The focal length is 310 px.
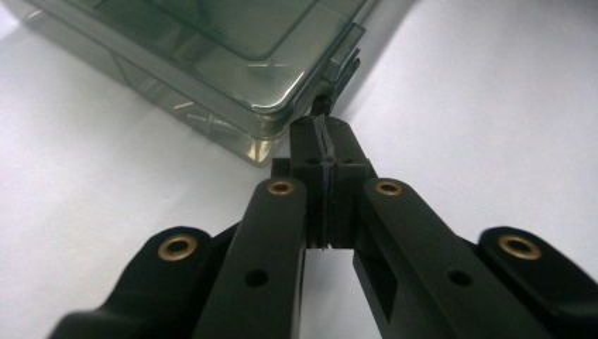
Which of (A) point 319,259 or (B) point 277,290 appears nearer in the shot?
(B) point 277,290

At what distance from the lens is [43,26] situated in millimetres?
130

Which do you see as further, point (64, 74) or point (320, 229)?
point (64, 74)

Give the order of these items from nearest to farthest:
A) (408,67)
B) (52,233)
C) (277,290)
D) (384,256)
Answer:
(277,290) → (384,256) → (52,233) → (408,67)

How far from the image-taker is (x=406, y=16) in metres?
0.169

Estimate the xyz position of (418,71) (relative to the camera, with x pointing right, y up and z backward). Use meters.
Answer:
(0.061, 0.049, -0.153)

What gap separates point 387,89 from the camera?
5.73 inches

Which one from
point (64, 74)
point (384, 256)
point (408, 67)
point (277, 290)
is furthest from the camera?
point (408, 67)

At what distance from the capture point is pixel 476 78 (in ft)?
0.518

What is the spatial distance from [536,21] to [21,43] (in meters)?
0.270

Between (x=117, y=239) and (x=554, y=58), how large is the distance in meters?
0.237

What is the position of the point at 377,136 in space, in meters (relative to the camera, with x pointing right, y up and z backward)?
(0.035, 0.014, -0.134)

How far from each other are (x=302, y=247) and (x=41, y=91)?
0.410ft

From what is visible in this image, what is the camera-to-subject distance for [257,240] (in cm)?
6.1

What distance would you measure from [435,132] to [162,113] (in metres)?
0.119

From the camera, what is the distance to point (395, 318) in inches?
2.54

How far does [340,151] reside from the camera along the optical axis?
91 millimetres

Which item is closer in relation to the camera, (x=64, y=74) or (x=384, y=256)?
(x=384, y=256)

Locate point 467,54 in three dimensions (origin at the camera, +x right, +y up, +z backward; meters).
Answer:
(0.092, 0.062, -0.164)

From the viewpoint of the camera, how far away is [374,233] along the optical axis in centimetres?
7.3

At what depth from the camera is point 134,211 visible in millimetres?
107

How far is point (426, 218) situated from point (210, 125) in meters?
0.086

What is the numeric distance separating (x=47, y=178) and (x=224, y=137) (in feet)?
0.208
